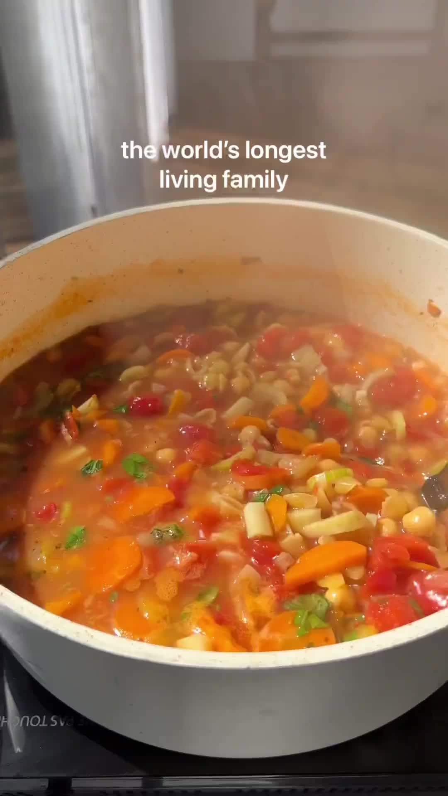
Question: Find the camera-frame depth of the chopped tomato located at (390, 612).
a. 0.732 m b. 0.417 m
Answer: b

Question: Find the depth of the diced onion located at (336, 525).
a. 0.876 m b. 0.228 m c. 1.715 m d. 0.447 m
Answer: d

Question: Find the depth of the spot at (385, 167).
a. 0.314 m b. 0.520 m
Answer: b

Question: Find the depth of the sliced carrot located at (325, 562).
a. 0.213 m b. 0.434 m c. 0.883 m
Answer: b

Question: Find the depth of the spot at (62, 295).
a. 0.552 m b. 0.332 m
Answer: a

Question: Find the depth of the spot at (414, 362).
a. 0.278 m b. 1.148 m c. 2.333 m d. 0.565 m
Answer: d

